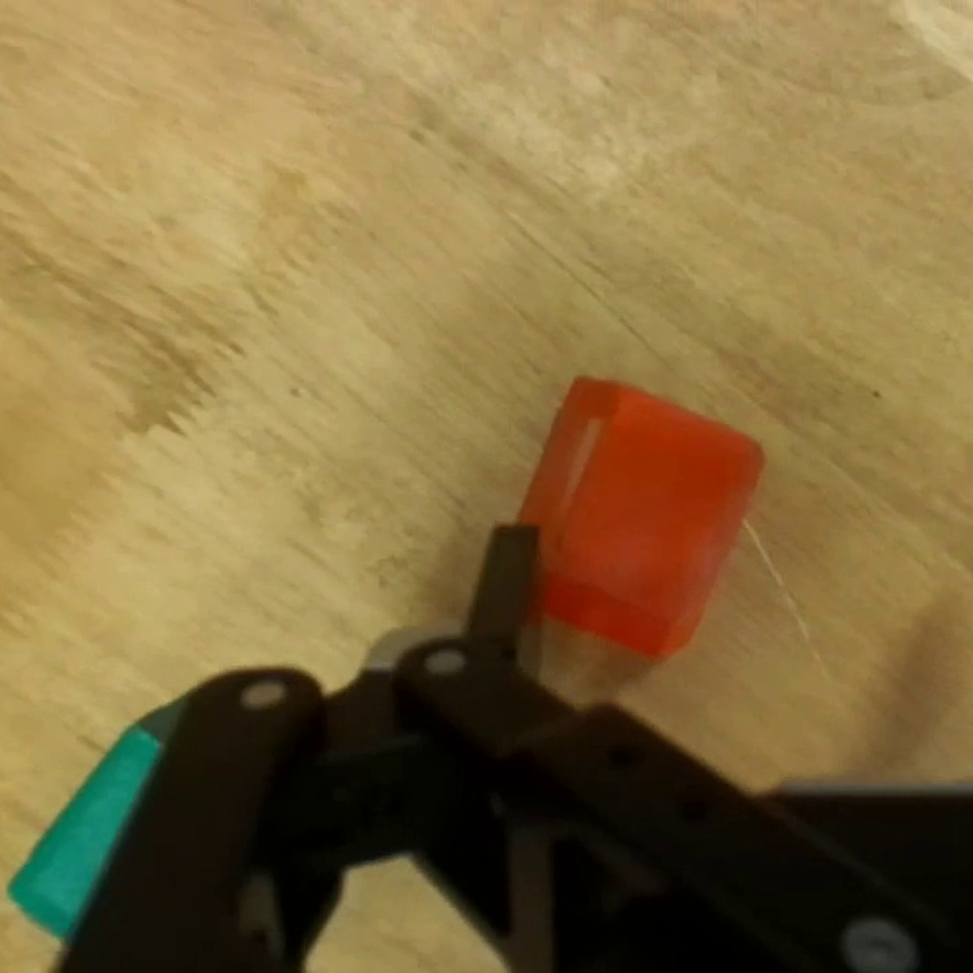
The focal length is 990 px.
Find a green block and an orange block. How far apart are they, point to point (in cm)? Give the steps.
Green block: at (87, 835), depth ≈ 15.6 cm
Orange block: at (650, 514), depth ≈ 16.8 cm
Difference across the image ≈ 10.2 cm
Depth difference = 16.8 - 15.6 = 1.2 cm
Total distance = √(difference across the image² + depth difference²) = √(10.2² + 1.2²) = 10.3 cm
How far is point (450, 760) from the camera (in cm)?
10.6
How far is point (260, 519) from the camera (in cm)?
18.8
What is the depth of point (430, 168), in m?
0.190
